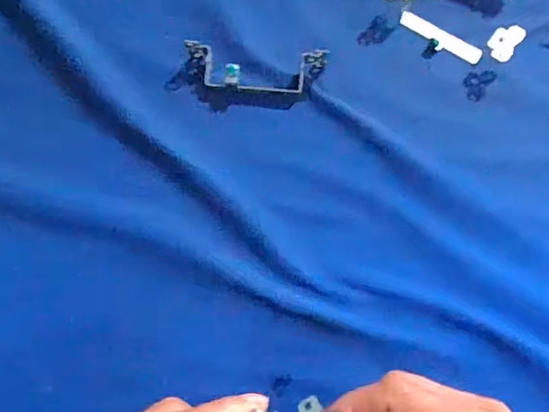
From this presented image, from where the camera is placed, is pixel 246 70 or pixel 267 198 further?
pixel 246 70

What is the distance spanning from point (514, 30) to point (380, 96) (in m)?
0.107

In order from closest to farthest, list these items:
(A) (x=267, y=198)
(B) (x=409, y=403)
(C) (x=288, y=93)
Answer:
1. (B) (x=409, y=403)
2. (A) (x=267, y=198)
3. (C) (x=288, y=93)

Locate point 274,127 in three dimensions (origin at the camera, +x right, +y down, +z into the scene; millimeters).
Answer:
(0, -57, 386)

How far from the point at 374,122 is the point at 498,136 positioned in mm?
85

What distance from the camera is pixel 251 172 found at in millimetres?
365

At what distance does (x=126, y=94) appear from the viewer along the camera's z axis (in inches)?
15.44

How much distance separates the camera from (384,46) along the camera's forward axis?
419mm

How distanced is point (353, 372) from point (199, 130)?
0.630 ft

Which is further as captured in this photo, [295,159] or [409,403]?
[295,159]

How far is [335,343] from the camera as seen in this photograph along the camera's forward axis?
327 mm

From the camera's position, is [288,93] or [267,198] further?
[288,93]

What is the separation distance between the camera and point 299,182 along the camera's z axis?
0.366m

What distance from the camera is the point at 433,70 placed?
40.9 centimetres

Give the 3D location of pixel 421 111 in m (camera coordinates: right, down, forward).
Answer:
(0.108, -0.069, 0.392)

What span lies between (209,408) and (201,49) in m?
0.260

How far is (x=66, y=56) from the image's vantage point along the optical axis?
40.3 cm

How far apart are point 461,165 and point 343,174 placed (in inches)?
3.16

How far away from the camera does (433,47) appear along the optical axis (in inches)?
16.39

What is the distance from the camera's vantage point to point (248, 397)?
25.3cm

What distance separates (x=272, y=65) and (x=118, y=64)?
11.7 cm

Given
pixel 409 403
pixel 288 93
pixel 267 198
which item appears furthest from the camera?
pixel 288 93

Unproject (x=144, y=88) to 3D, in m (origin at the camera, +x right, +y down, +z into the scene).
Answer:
(-0.097, -0.088, 0.398)
